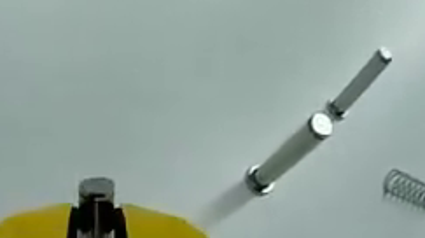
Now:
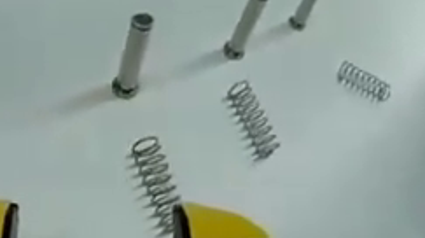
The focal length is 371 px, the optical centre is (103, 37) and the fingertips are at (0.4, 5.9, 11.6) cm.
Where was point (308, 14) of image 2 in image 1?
[353, 101]
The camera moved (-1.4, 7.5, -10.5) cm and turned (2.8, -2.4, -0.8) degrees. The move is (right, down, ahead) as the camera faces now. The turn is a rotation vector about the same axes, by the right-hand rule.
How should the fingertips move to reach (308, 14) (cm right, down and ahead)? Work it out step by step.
Same point in image 1: (353, 101)
Lens distortion: too large to triangulate
Depth by eye ≈ 29.7 cm
Right of the camera ≈ 18.5 cm
Down from the camera ≈ -2.1 cm
From the fingertips = (right, down, depth) − fingertips = (18.5, -2.1, 29.7) − (0.4, 5.9, 11.6) = (18.1, -8.0, 18.1) cm
Between the fingers? no
